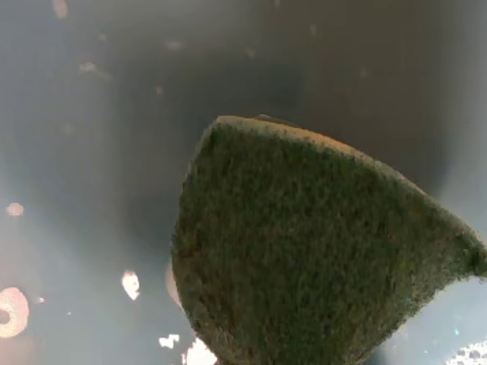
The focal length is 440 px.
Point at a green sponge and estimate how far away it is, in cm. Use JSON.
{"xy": [319, 248], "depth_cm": 8.3}
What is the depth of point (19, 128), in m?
0.095
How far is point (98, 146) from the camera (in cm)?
9.8
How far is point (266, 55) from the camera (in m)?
0.097
